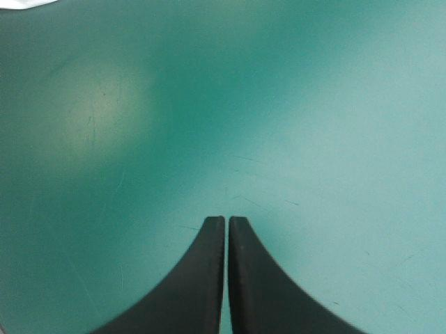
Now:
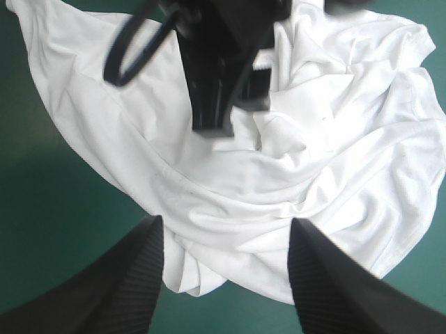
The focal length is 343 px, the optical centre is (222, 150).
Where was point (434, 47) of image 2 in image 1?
out of view
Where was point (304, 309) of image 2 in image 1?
on the gripper
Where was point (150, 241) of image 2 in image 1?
on the gripper
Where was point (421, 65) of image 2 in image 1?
out of view
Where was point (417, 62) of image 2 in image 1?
out of view
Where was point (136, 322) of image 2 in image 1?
on the gripper
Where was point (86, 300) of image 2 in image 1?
on the gripper
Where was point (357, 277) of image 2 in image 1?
on the gripper
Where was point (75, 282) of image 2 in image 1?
on the gripper
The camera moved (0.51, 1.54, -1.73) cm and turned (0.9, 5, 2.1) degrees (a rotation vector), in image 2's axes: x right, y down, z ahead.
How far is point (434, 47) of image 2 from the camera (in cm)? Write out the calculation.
Match in image 1: out of view, so can't triangulate
Estimated depth ≈ 40.3 cm
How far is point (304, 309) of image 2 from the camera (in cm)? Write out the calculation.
Match in image 1: it moves with the camera, so can't triangulate
Estimated depth ≈ 10.2 cm
